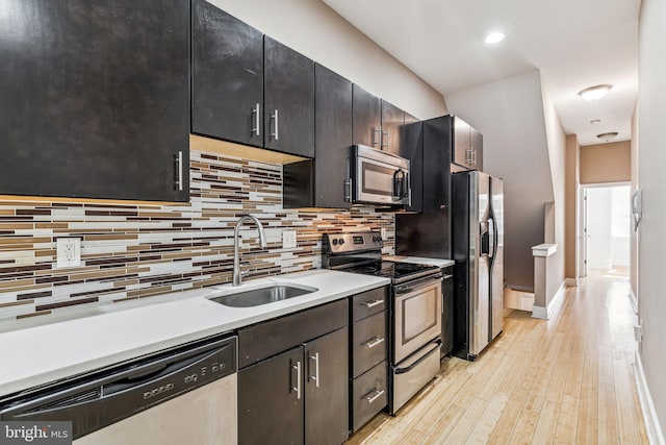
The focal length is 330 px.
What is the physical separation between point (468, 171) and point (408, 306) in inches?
57.2

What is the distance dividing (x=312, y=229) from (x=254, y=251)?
1.79 feet

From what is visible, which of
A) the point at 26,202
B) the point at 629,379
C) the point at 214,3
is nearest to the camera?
the point at 26,202

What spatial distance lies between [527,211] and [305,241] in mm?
3762

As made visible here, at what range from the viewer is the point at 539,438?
1908 millimetres

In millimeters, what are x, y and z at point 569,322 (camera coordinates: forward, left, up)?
(4051, -2910, -1228)

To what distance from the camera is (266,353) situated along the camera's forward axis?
137 cm

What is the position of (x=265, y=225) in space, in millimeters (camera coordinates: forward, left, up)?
(2139, 436, -20)

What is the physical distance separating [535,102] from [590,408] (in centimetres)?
290

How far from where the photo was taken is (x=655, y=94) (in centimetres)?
186

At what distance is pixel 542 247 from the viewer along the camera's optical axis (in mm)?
4176

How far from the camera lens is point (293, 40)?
7.48 feet

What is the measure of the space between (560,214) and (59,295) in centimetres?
614

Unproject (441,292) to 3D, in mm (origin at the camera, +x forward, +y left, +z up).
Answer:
(2732, -902, -578)

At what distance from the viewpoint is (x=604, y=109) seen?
470 cm

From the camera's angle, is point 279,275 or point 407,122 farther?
point 407,122

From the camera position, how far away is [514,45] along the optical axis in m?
2.96

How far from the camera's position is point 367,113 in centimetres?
244

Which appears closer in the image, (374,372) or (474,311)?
(374,372)

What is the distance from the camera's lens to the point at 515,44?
295 centimetres

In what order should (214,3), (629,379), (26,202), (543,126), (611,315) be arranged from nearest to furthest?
1. (26,202)
2. (214,3)
3. (629,379)
4. (543,126)
5. (611,315)

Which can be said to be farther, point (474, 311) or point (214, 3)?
point (474, 311)

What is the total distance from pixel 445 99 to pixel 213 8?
3.33 m
